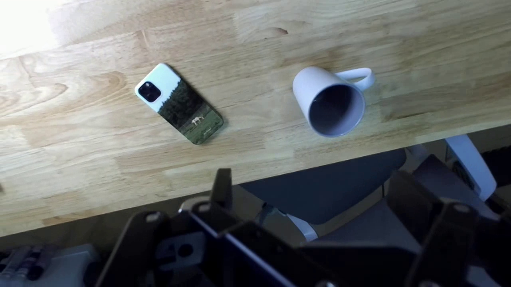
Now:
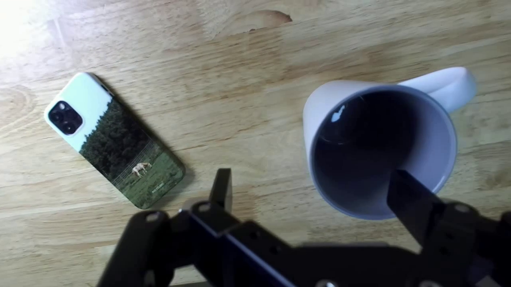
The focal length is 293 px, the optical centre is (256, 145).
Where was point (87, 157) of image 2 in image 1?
[163, 115]
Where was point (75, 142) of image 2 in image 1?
[155, 106]
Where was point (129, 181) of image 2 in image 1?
[190, 128]
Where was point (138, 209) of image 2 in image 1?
[193, 145]
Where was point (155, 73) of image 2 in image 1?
[206, 63]
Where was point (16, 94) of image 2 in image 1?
[112, 77]
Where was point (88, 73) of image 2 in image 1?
[165, 63]
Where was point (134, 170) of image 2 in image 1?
[193, 121]
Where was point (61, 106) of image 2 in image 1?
[147, 84]
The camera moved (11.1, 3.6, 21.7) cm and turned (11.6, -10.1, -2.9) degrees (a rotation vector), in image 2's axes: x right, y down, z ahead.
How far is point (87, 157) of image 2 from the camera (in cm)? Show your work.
In image 1: (163, 115)
Lens distortion: small
Without the rotation = (163, 115) rotated by (-11.6, 10.1, 2.9) degrees = (218, 171)
Parallax in x = 218 - 87 = 131 px
Pixels from centre = 218 - 256 = -38 px
Depth = (focal length * move right - pixels from centre * move ahead) / parallax = (293 * 11.1 - (-38) * 21.7) / 131 = (3252.3 - (-824.6)) / 131 = 4076.9 / 131 = 31.1 cm
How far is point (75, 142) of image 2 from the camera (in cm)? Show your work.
In image 1: (155, 106)
Lens distortion: small
Without the rotation = (155, 106) rotated by (-11.6, 10.1, 2.9) degrees = (211, 163)
Parallax in x = 211 - 75 = 136 px
Pixels from centre = 211 - 256 = -45 px
Depth = (focal length * move right - pixels from centre * move ahead) / parallax = (293 * 11.1 - (-45) * 21.7) / 136 = (3252.3 - (-976.5)) / 136 = 4228.8 / 136 = 31.1 cm
